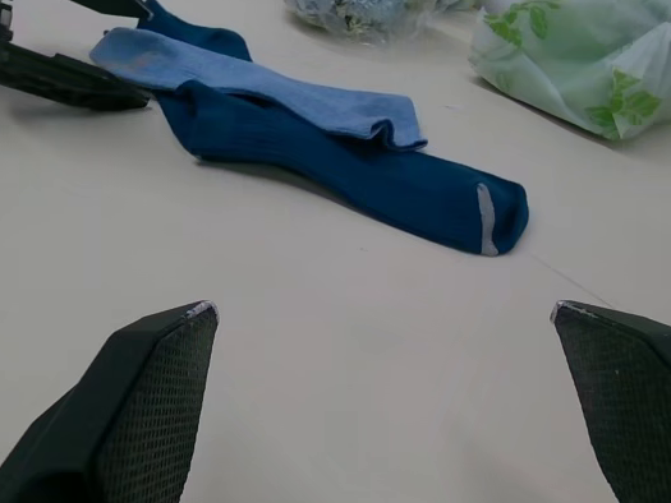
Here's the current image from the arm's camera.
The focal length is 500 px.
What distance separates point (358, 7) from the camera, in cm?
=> 44.8cm
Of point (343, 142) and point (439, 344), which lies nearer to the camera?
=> point (439, 344)
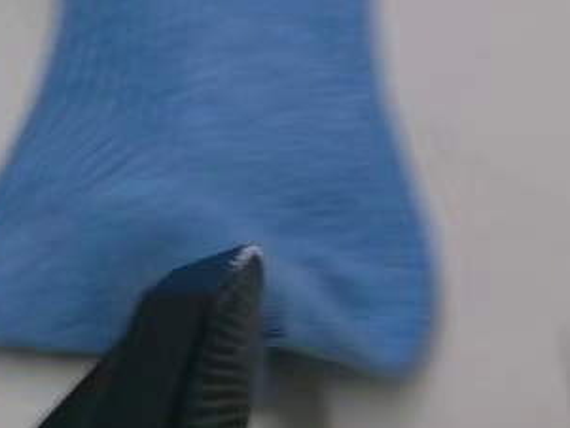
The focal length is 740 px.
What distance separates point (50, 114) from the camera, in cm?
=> 15.4cm
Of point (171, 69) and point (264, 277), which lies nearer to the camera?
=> point (264, 277)
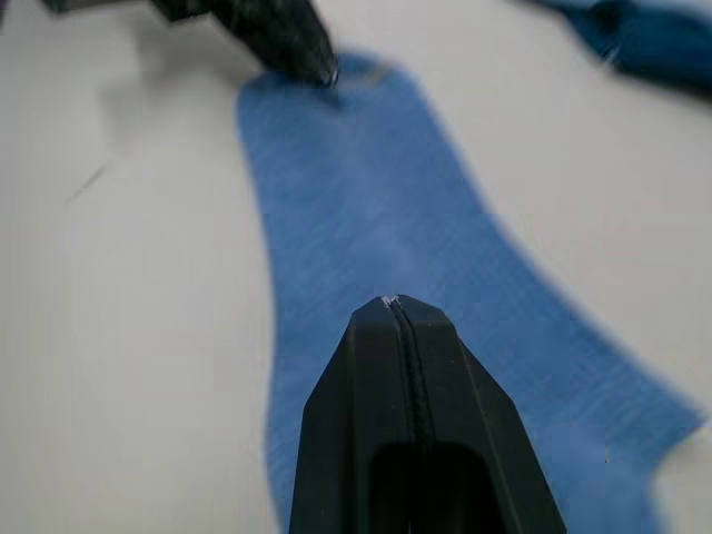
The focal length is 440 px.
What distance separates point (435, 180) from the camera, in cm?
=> 15.7cm
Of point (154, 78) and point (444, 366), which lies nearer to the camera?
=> point (444, 366)
